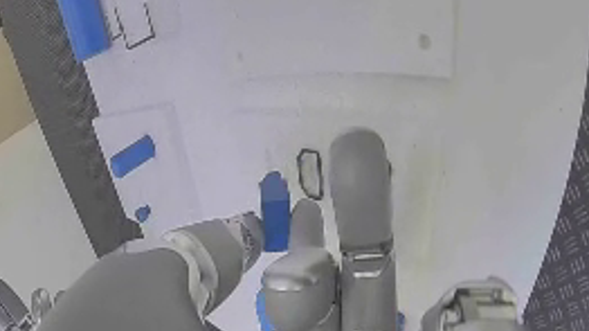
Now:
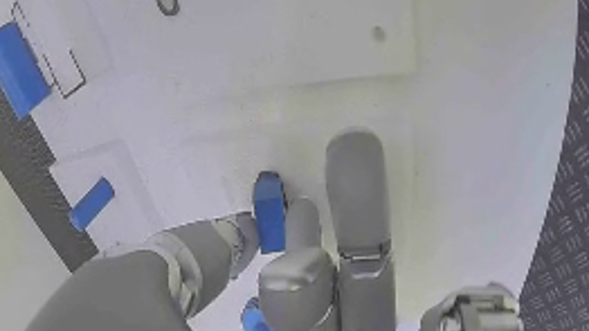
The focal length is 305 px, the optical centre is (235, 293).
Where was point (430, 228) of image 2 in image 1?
[448, 228]
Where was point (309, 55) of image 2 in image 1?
[362, 49]
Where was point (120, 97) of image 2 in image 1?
[180, 61]
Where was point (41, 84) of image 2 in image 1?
[104, 35]
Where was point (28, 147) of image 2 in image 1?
[74, 98]
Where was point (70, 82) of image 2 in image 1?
[138, 34]
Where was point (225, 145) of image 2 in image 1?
[273, 120]
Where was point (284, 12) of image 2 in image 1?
[346, 9]
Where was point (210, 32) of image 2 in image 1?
[278, 14]
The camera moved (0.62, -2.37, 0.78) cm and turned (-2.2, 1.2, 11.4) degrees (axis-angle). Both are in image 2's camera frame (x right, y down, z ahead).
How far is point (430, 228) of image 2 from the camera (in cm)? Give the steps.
Same point in image 1: (448, 228)
Lens distortion: too large to triangulate
Estimated depth ≈ 10.5 cm
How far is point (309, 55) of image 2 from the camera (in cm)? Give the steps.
Same point in image 1: (362, 49)
Lens distortion: too large to triangulate
Estimated depth ≈ 8.8 cm
